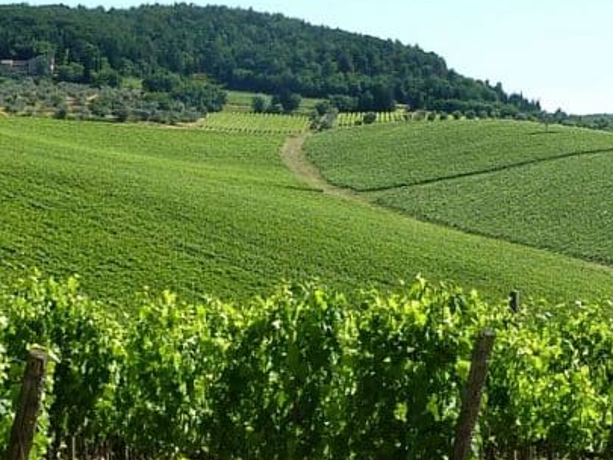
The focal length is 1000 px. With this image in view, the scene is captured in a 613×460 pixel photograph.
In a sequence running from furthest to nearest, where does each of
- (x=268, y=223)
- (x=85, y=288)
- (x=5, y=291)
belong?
(x=268, y=223) > (x=85, y=288) > (x=5, y=291)

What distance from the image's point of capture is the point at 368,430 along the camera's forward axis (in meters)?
12.2

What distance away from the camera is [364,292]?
43.1 feet

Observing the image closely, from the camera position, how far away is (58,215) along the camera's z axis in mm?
67103

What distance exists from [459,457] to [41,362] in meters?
3.55

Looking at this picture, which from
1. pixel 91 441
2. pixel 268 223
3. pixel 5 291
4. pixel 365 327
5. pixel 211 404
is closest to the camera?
pixel 365 327

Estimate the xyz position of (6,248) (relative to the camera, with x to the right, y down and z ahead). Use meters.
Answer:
(-17.15, 1.06, 60.26)

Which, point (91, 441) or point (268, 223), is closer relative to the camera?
point (91, 441)

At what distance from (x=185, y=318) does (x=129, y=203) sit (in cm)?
5352

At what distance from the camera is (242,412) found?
14414 millimetres

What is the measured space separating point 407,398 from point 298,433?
1628mm

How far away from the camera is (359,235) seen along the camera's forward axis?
71221 mm

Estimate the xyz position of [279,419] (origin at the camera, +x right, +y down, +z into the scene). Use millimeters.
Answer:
(-338, 2535, 13554)

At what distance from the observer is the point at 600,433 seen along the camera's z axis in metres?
16.7

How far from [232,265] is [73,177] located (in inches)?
805

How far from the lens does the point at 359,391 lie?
40.3 ft

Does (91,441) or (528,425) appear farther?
(91,441)

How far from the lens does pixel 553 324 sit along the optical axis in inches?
897

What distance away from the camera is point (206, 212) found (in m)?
72.5

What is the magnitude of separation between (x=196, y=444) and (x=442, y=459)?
6.57 meters

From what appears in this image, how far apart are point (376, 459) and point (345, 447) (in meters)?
0.47

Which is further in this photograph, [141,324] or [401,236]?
[401,236]

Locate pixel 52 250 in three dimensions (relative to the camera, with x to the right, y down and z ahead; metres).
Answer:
(-14.73, 1.17, 60.77)
